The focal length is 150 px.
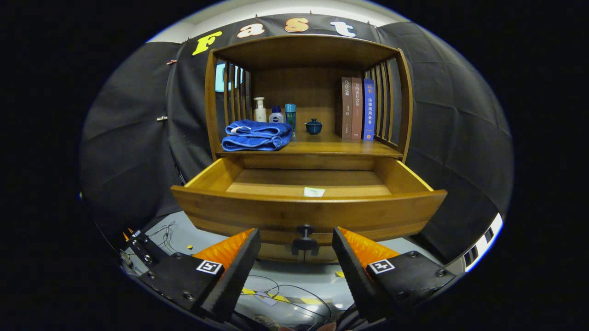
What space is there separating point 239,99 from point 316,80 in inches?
13.75

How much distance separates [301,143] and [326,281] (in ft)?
2.145

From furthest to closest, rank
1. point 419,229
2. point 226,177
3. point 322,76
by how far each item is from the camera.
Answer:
point 322,76, point 226,177, point 419,229

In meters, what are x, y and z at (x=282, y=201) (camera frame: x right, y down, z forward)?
(-0.021, 0.044, 0.192)

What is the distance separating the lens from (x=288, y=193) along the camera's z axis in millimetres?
391

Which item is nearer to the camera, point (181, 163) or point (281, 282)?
point (281, 282)

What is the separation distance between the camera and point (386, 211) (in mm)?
191

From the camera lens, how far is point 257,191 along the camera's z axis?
1.344 ft

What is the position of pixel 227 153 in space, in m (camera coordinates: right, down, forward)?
(-0.197, -0.058, 0.385)

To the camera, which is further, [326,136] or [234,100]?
[326,136]

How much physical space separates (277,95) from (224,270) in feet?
2.343

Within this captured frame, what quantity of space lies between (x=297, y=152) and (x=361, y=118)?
0.999 ft

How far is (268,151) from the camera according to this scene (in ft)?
1.217

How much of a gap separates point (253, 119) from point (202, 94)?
708 mm

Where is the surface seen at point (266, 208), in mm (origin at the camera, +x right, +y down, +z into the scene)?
(-44, 58, 201)

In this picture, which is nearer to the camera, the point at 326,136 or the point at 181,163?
the point at 326,136

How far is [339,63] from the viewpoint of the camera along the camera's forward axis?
1.495ft

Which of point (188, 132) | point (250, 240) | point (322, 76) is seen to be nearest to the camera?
point (250, 240)

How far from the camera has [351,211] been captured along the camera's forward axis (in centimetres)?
19.3

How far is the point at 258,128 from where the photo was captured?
1.313 ft

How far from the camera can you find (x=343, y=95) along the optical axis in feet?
1.467

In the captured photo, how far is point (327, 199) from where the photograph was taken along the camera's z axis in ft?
0.627

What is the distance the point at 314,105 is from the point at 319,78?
151mm
